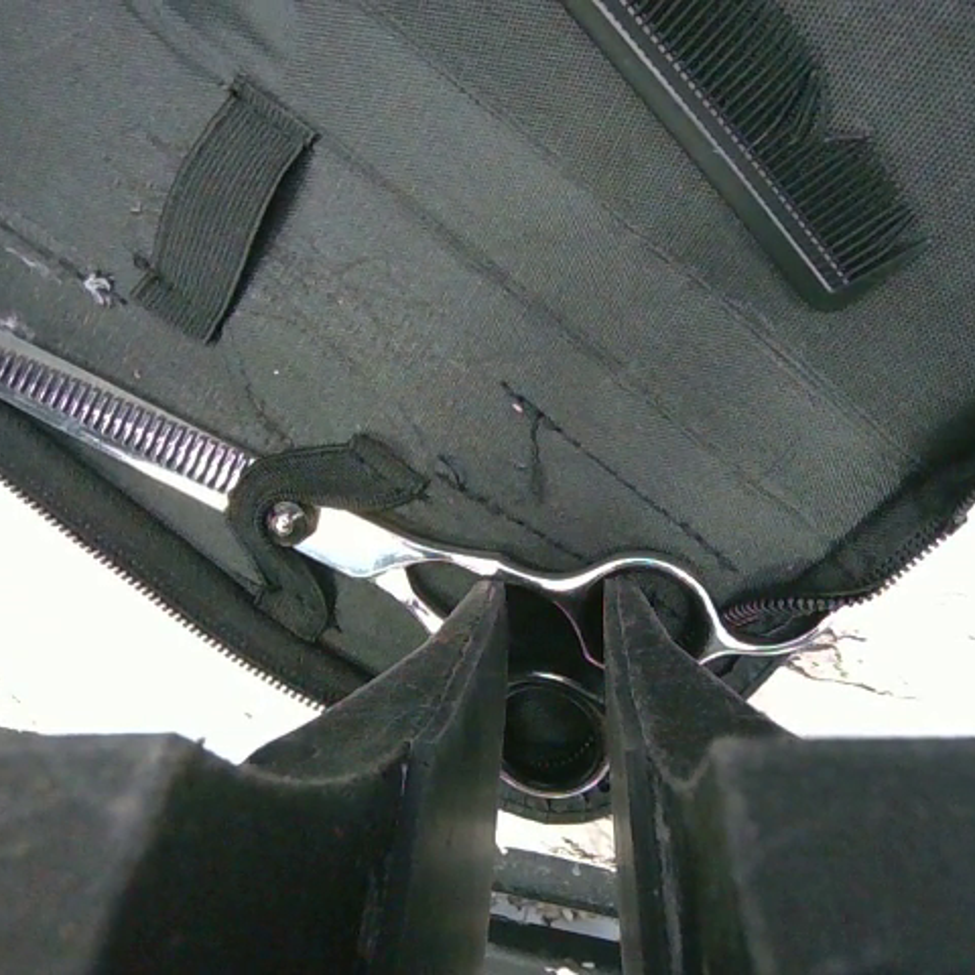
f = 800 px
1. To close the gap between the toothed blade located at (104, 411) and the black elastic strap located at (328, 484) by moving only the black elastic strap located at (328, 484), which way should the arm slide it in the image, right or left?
left
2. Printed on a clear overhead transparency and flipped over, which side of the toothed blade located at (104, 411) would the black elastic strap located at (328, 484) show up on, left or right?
left
